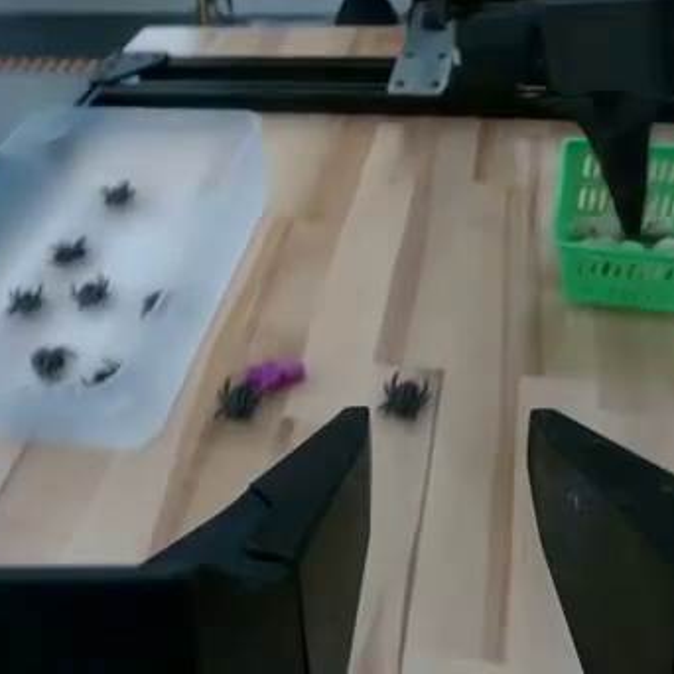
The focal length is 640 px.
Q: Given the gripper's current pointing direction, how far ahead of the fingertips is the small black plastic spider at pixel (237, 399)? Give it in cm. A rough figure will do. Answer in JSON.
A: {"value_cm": 23}
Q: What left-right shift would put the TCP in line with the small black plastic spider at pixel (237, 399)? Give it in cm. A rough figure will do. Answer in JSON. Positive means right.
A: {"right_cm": -10}
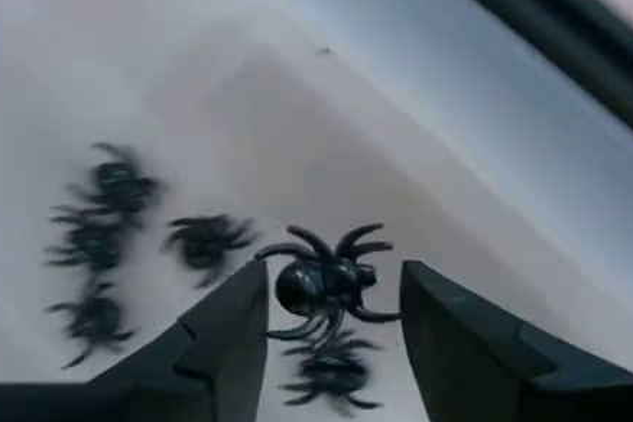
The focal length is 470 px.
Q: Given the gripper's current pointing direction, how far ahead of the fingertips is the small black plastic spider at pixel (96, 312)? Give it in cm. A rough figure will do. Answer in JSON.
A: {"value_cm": 5}
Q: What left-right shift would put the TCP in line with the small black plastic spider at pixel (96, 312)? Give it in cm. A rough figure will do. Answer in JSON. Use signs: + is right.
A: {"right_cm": -8}
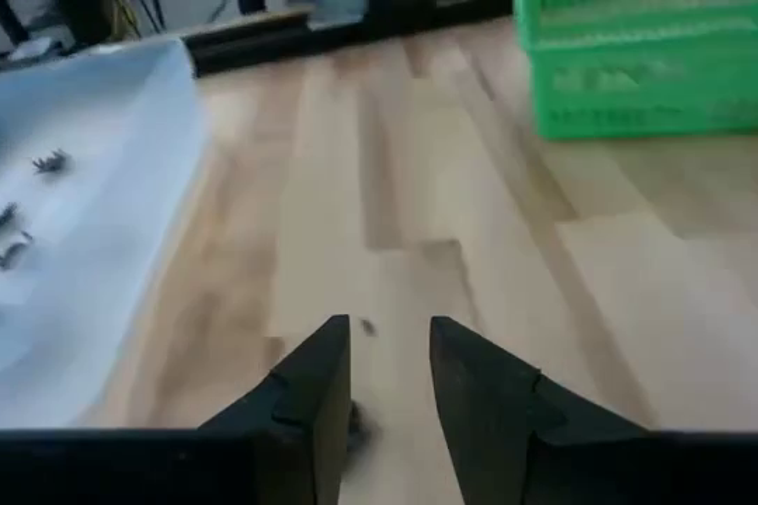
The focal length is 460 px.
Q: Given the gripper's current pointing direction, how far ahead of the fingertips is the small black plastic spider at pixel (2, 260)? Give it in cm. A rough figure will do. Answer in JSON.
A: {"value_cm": 14}
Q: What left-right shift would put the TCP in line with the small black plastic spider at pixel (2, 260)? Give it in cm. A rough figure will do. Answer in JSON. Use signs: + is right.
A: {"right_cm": -21}
